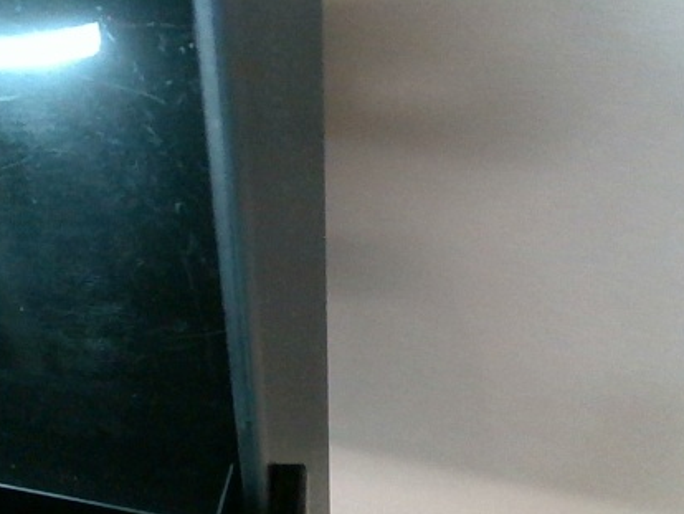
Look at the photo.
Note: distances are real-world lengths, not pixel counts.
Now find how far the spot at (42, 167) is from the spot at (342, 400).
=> 19.9 cm.
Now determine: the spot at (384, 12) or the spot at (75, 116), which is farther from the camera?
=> The spot at (384, 12).
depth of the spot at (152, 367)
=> 24.2 cm.
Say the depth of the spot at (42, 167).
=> 21.9 cm.
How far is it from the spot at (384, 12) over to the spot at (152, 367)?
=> 17.1 cm.
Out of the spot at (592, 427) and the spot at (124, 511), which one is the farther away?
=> The spot at (592, 427).
